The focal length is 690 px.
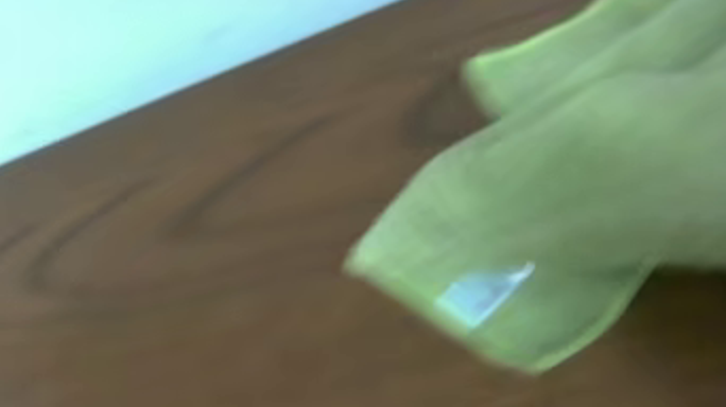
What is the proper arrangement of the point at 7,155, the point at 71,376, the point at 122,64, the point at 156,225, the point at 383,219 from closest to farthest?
the point at 383,219
the point at 71,376
the point at 156,225
the point at 122,64
the point at 7,155

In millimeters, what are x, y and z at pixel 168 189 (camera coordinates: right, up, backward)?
(-111, 8, -383)

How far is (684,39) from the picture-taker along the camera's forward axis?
0.292m

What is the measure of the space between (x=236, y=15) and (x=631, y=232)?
0.848ft

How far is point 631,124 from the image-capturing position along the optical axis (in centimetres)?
25.7

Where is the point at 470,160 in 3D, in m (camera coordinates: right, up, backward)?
(0.042, 0.017, -0.292)

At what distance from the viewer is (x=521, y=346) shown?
273 mm

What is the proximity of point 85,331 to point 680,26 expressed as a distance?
12.21 inches

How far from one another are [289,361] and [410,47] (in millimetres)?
175

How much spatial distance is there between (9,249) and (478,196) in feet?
0.973

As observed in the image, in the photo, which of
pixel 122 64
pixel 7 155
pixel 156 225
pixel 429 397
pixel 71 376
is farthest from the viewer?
pixel 7 155

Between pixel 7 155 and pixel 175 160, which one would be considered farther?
pixel 7 155

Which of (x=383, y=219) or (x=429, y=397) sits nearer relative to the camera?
(x=429, y=397)

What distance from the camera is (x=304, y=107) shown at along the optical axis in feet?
1.240

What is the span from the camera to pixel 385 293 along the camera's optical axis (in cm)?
30.5

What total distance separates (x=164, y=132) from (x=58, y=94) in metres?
0.092

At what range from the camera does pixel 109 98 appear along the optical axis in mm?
444

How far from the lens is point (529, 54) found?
0.338 m

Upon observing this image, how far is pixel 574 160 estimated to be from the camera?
26.4 cm

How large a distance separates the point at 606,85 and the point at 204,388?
21.0 cm

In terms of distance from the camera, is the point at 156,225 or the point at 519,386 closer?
the point at 519,386

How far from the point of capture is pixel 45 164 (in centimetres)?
43.7

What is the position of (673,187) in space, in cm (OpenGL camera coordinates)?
(9.9, 0.4, -24.0)
